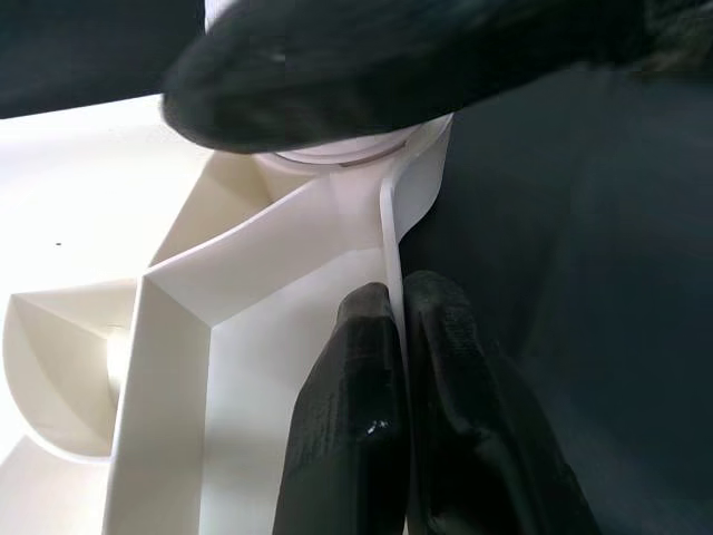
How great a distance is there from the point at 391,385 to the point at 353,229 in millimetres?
84

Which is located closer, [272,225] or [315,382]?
[315,382]

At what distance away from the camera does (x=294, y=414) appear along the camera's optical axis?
0.223ft

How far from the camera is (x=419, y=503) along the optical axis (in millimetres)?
68

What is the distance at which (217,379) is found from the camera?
14.8 cm

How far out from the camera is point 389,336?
0.071 metres

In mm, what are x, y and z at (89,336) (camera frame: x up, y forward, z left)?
(-25, 161, 96)

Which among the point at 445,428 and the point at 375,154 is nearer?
the point at 445,428

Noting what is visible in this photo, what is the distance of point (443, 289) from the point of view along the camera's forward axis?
0.266 feet

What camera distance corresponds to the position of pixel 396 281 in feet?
0.287

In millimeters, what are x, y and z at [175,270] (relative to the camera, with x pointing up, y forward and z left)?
(-1, 130, 53)

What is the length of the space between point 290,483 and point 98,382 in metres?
0.128

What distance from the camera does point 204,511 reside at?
0.409ft

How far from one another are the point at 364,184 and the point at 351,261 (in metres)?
0.034

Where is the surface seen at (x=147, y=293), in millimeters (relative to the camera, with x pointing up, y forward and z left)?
(-8, 128, 60)

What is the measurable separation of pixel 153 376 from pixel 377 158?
83 mm

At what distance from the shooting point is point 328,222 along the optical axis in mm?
137

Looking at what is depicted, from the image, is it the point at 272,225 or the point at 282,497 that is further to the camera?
the point at 272,225

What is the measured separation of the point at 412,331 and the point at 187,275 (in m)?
0.082

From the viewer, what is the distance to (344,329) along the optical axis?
73mm
